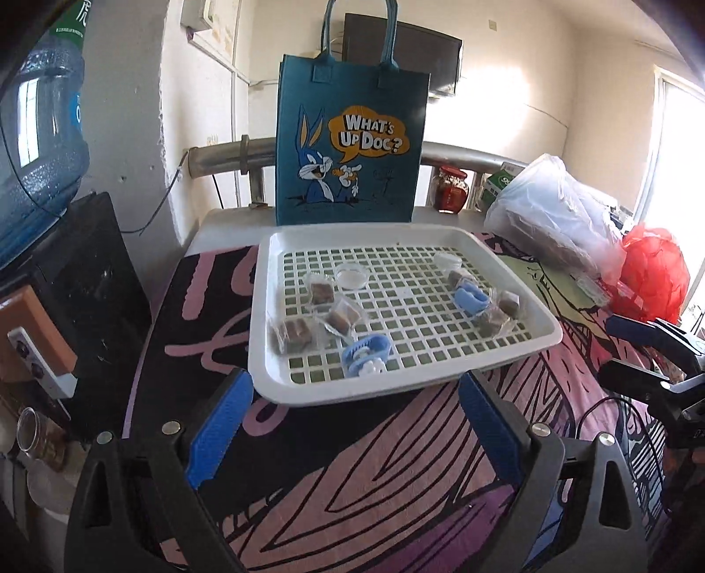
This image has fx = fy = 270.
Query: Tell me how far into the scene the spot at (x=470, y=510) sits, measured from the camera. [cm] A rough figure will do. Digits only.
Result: 13
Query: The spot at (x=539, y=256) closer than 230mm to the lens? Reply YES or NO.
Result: NO
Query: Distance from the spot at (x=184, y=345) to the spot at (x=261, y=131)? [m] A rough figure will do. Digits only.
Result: 1.41
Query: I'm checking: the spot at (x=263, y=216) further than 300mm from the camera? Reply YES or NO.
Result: YES
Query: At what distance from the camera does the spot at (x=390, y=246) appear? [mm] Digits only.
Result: 385
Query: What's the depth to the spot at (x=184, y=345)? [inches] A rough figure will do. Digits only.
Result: 9
